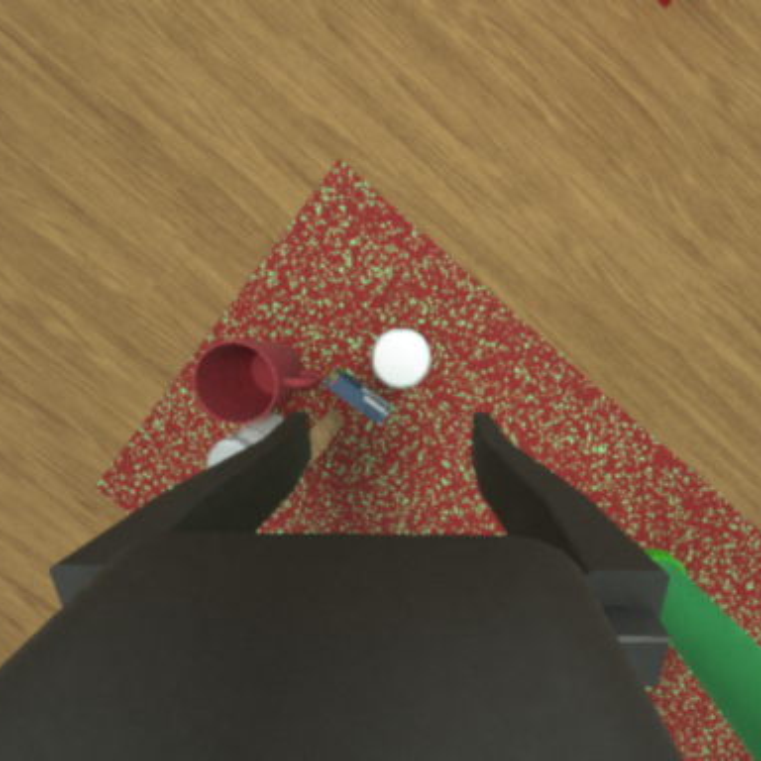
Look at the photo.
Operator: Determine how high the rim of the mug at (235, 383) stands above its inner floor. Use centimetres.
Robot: About 12.0 cm
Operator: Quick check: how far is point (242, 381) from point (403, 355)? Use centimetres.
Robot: About 24.8 cm
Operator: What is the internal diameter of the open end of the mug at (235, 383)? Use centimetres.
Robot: About 9.0 cm
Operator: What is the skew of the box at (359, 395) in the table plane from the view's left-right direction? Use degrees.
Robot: About 36 deg
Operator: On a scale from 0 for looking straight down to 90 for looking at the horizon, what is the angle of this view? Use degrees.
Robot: About 11 deg
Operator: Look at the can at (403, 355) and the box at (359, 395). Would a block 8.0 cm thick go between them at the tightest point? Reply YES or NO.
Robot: NO
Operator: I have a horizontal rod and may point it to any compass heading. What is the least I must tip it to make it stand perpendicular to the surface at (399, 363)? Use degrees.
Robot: About 90 deg
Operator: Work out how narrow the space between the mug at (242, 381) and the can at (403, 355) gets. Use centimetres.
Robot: About 7.8 cm
